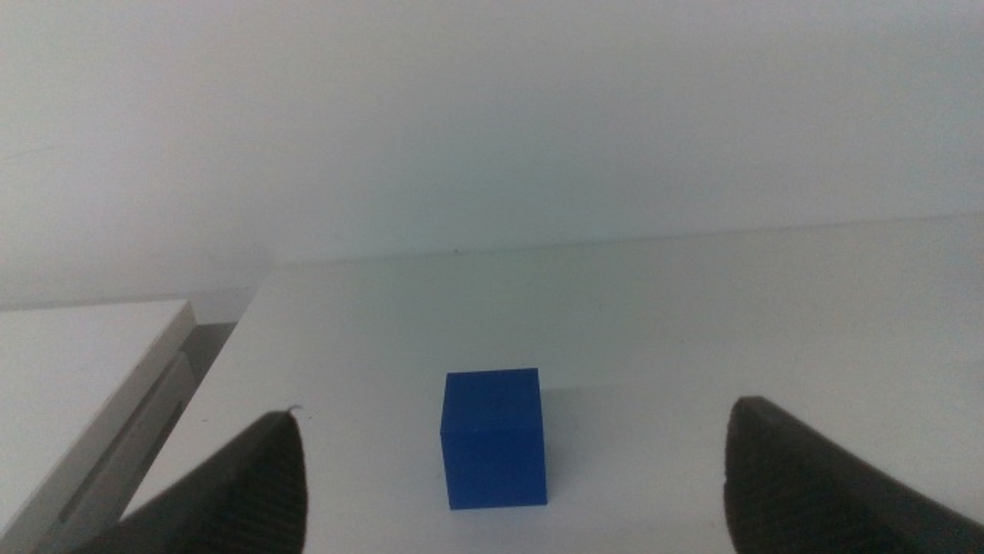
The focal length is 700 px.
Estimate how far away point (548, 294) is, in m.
0.559
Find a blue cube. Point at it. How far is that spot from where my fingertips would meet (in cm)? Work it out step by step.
Where the fingertips would meet: at (514, 458), depth: about 11.9 cm
Blue cube: at (494, 416), depth: about 34.5 cm
Forward = object depth - fingertip depth = 34.5 - 11.9 = 22.6 cm
Right of the fingertips: about -0.3 cm
Down from the fingertips: about 3.8 cm
Straight-line distance = sqrt(forward^2 + right^2 + down^2) = sqrt(22.6^2 + (-0.3)^2 + 3.8^2) = 22.9 cm
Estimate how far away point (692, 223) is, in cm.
62.7
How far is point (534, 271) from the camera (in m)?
0.596
